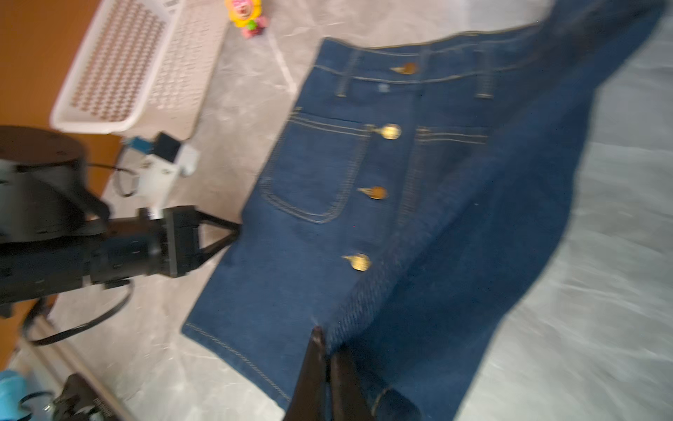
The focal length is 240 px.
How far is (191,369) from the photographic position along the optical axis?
12.39 inches

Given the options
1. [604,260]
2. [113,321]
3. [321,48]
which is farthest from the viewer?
[113,321]

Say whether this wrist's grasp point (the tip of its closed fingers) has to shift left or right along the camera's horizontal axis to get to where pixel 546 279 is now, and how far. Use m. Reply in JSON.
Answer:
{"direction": "right", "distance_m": 0.191}

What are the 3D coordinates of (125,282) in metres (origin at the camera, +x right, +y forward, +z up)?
(-0.197, 0.230, -0.072)

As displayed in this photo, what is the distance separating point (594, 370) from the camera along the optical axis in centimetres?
18.3

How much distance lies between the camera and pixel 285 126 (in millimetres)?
347

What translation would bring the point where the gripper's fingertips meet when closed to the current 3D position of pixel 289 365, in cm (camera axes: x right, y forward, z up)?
(-4.2, 16.8, -11.8)

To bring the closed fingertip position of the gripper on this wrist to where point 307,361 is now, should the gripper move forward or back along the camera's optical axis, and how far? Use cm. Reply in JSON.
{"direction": "back", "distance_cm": 2.1}

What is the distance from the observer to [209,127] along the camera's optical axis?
418 mm

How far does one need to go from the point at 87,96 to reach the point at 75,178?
0.430 metres

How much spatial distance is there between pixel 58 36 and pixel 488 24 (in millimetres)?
721

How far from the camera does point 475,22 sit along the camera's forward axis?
288 millimetres

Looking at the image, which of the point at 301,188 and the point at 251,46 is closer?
the point at 301,188

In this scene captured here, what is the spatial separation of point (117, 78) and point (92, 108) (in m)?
0.077

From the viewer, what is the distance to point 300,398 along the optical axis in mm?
61

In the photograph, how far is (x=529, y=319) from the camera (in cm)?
20.4

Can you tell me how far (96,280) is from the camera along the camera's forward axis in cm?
20.6

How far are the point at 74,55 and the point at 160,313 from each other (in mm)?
504

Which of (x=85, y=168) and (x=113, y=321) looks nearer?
(x=85, y=168)

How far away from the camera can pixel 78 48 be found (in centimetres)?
46.6

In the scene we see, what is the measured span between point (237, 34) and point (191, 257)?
1.340 feet

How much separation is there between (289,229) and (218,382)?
20.0cm

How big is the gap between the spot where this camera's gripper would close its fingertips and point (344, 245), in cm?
17.7

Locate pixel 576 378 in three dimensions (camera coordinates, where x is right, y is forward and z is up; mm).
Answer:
(195, 186, -128)

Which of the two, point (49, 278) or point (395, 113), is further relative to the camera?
point (395, 113)

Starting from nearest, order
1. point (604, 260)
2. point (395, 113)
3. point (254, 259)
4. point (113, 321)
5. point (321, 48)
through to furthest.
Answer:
1. point (604, 260)
2. point (395, 113)
3. point (254, 259)
4. point (321, 48)
5. point (113, 321)

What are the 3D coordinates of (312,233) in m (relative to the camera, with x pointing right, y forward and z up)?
(-0.020, 0.289, -0.034)
